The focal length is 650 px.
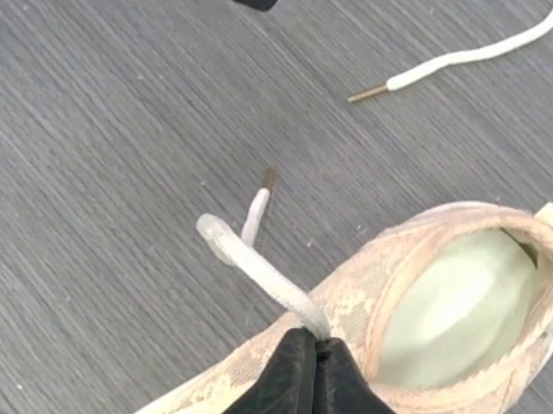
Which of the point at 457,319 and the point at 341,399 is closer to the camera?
the point at 341,399

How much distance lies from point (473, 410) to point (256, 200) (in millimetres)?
133

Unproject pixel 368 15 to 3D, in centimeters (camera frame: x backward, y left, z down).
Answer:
(-31.2, -4.4, -8.9)

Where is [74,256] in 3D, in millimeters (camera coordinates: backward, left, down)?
(-278, 84, 21)

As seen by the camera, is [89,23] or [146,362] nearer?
[146,362]

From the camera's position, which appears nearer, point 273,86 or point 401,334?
point 401,334

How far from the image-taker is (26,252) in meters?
0.280

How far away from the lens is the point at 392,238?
213 mm

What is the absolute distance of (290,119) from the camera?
0.971 feet

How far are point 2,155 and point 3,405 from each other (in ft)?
0.349

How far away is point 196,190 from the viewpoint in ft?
0.940

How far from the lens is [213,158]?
291 millimetres

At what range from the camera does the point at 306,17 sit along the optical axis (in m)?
0.313

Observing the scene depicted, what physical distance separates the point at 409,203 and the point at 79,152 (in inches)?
5.70

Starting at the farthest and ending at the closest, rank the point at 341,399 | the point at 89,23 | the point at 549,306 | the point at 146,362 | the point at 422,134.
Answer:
the point at 89,23 → the point at 422,134 → the point at 146,362 → the point at 549,306 → the point at 341,399

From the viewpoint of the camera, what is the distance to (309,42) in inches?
12.15

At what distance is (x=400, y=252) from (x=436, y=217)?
0.018 meters

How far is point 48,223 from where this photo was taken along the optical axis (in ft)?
0.930

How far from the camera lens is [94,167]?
0.291 meters

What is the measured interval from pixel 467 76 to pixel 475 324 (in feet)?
0.468

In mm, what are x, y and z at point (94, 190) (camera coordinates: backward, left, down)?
(-288, 77, -6)

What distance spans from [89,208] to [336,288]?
12.6 cm

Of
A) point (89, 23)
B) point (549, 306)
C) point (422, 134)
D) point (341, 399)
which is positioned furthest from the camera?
point (89, 23)
